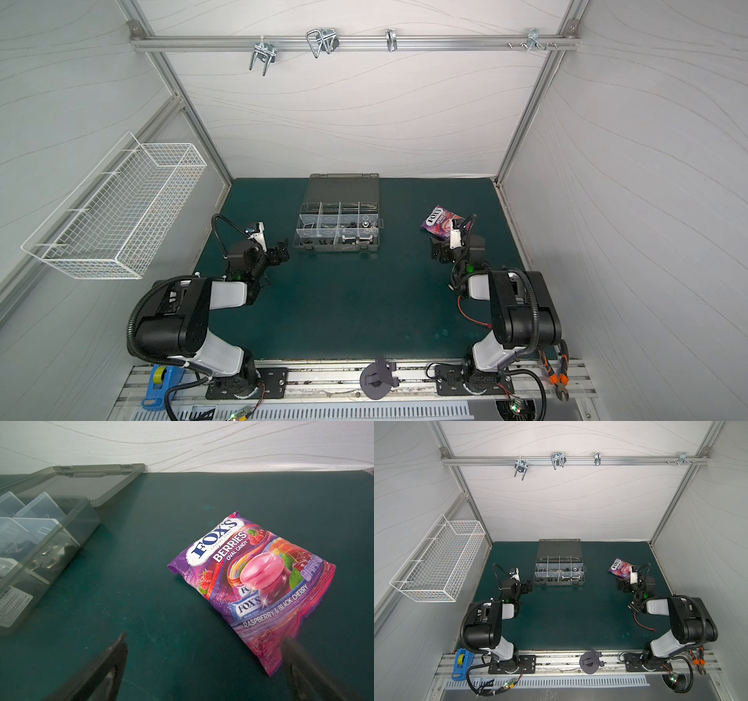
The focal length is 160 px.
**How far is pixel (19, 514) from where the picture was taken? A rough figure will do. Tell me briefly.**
Looks like 26 cm.

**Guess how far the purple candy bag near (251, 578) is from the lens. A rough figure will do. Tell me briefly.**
About 16 cm from the camera.

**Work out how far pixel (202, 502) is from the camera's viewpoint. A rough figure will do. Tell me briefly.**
30 cm.

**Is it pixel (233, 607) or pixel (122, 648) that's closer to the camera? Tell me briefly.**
It's pixel (122, 648).

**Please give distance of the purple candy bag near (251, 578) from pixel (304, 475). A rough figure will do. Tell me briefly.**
My estimate is 30 cm.

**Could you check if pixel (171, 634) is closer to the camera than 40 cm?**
Yes

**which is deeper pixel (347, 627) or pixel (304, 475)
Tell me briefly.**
It's pixel (304, 475).

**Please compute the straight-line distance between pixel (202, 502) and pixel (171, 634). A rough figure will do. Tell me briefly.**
Approximately 22 cm.

